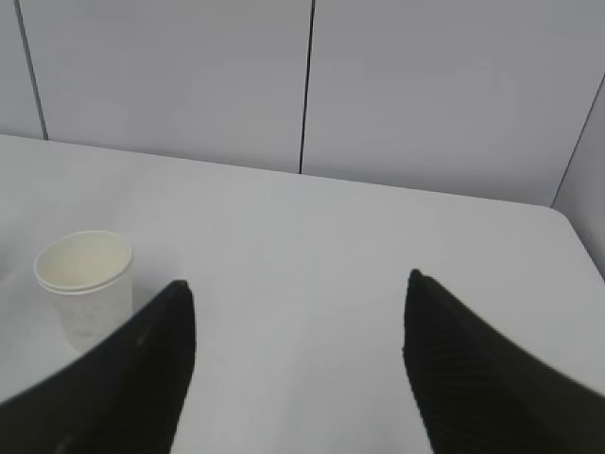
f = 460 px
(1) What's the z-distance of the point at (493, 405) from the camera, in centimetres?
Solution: 7.3 cm from the camera.
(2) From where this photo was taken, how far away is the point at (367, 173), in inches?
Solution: 28.2 in or so.
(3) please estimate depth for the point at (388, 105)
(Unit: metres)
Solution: Maybe 0.654 m.
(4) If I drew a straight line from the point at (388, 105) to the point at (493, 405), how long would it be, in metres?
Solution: Roughly 0.614 m in a straight line.
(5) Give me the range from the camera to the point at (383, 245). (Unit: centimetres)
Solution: Close to 56.5 cm.
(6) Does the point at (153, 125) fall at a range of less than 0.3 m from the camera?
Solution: no
